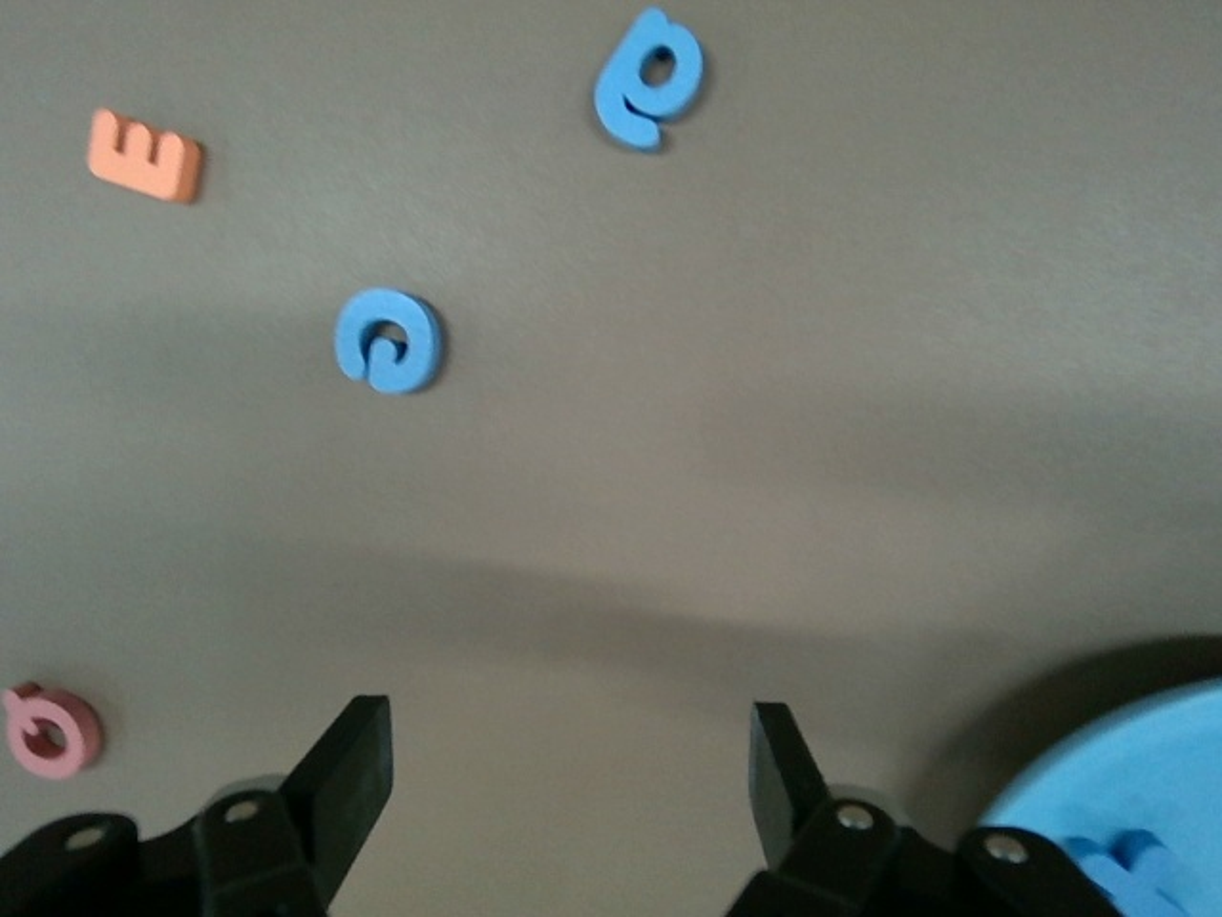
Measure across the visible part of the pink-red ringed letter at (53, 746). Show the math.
True size ≈ 3.5 cm
Edges: (53, 688), (53, 778)
Apparent size = 778 - 688 = 90 px
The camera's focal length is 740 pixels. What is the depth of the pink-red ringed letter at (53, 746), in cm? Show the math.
Depth = focal length · true size / apparent size = 740 · 3.5 / 90 = 28.8 cm
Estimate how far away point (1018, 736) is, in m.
0.232
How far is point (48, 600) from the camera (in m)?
0.274
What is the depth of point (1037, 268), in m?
0.207
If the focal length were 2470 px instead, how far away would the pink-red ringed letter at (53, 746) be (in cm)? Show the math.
Depth = focal length · true size / apparent size = 2470 · 3.5 / 90 = 96.1 cm
